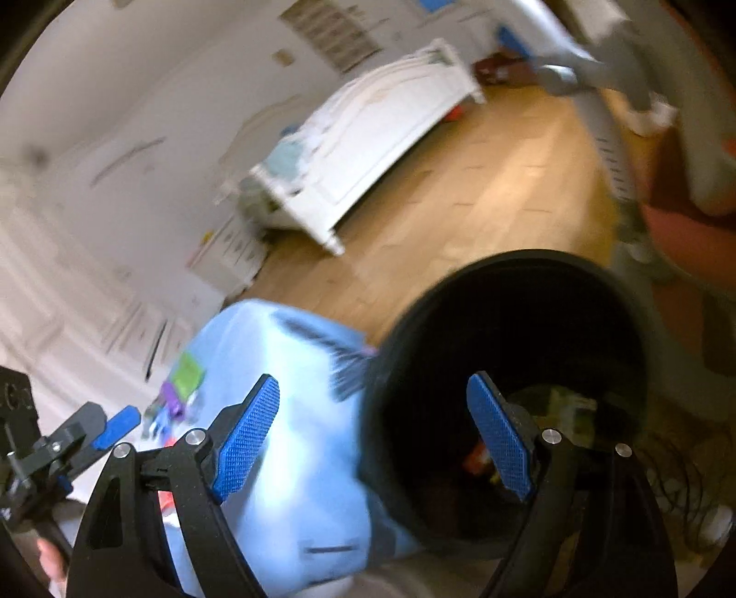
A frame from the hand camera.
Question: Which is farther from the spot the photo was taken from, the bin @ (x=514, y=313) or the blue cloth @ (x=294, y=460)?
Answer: Ranking the bin @ (x=514, y=313) and the blue cloth @ (x=294, y=460) by depth, the farther comes out as the bin.

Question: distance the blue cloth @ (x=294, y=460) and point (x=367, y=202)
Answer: distance from the blue cloth @ (x=294, y=460) to point (x=367, y=202) is roughly 190.4 cm

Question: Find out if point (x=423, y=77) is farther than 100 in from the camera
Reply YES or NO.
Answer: NO

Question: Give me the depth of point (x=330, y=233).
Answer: In camera coordinates, point (x=330, y=233) has a depth of 155.0 cm.

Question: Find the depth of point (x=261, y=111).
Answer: Along the camera's viewing axis, point (x=261, y=111) is 276.7 cm out.

